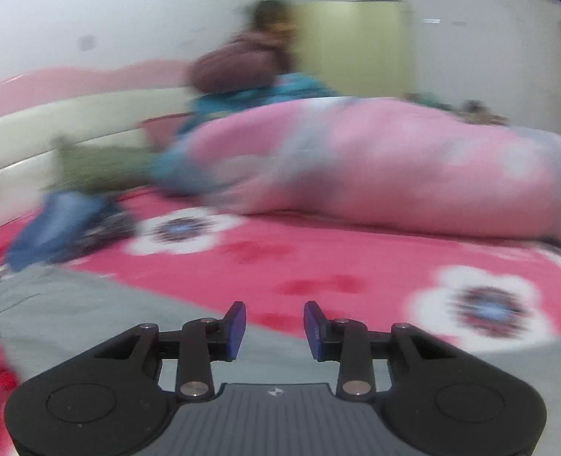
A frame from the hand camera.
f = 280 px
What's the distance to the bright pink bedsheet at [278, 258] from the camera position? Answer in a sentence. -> From the lens, the bright pink bedsheet at [278, 258] is about 0.452 m away.
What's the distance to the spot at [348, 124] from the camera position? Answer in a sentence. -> From the lens, the spot at [348, 124] is about 0.503 m away.
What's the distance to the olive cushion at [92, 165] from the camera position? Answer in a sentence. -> From the lens, the olive cushion at [92, 165] is about 0.728 m away.
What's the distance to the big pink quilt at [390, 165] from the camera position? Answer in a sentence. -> From the lens, the big pink quilt at [390, 165] is about 0.464 m away.
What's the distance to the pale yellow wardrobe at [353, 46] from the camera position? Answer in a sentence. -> From the lens, the pale yellow wardrobe at [353, 46] is about 1.657 m away.
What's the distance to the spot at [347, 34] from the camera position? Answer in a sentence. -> From the lens, the spot at [347, 34] is about 1.627 m away.
